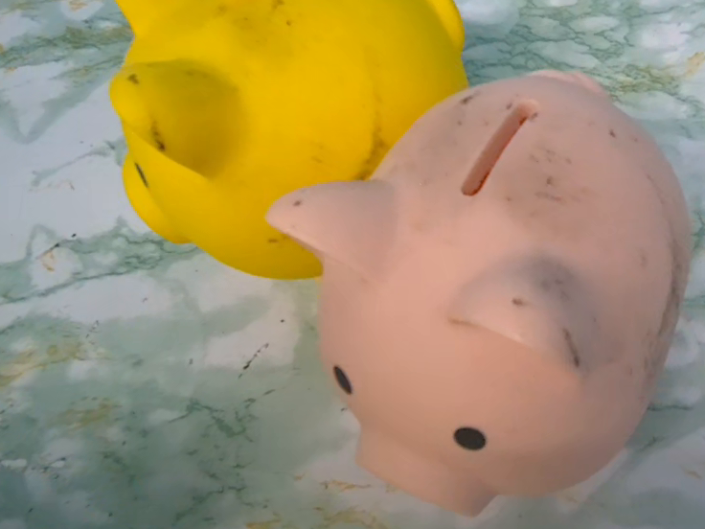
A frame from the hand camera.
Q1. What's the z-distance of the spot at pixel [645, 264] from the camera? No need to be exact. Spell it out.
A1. Six inches

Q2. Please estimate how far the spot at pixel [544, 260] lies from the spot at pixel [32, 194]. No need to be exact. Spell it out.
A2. Twelve inches

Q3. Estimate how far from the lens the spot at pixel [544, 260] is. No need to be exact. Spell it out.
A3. Six inches

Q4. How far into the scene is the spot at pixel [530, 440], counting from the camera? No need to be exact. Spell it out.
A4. Six inches

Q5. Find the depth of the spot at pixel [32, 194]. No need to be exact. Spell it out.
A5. Fifteen inches

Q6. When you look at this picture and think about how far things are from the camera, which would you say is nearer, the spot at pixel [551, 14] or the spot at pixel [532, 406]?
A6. The spot at pixel [532, 406]

